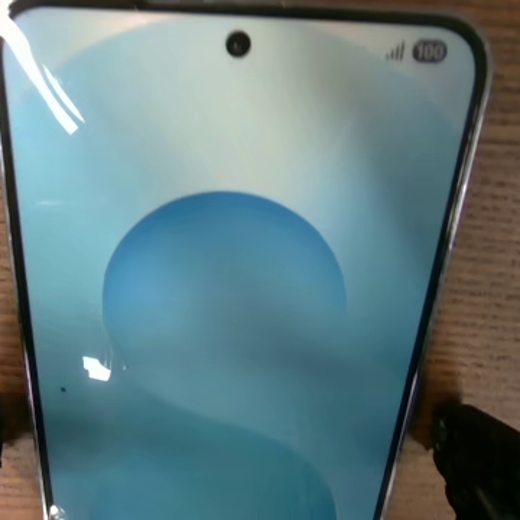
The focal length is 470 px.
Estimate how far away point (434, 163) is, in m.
0.079
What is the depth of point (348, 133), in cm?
7.7
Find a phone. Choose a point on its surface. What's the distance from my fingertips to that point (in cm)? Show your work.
Where the fingertips would meet: pixel (223, 426), depth ≈ 9.5 cm
Phone: pixel (237, 139), depth ≈ 7.6 cm
Ahead = object depth - fingertip depth = 7.6 - 9.5 = -1.9 cm
Right of the fingertips ≈ 0.3 cm
Down from the fingertips ≈ -5.3 cm
Straight-line distance = sqrt(ahead^2 + right^2 + down^2) = sqrt((-1.9)^2 + 0.3^2 + (-5.3)^2) = 5.6 cm
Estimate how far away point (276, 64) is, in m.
0.072
